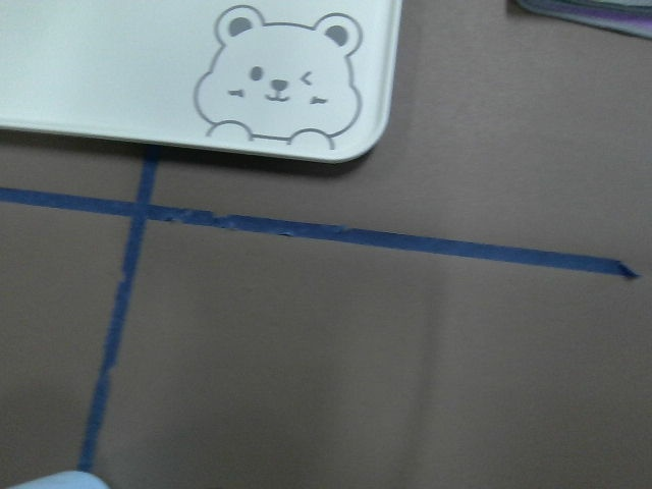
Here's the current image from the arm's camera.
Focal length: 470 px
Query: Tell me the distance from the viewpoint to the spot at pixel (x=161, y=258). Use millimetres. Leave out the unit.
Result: 304
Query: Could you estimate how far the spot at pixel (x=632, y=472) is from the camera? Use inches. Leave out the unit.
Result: 10.9
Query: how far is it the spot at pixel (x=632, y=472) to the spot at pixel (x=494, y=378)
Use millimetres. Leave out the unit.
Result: 95
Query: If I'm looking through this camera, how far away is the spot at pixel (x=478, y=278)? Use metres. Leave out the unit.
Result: 0.297
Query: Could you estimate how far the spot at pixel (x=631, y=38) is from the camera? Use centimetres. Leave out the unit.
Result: 31.9
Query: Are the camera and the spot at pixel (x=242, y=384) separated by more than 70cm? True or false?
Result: False
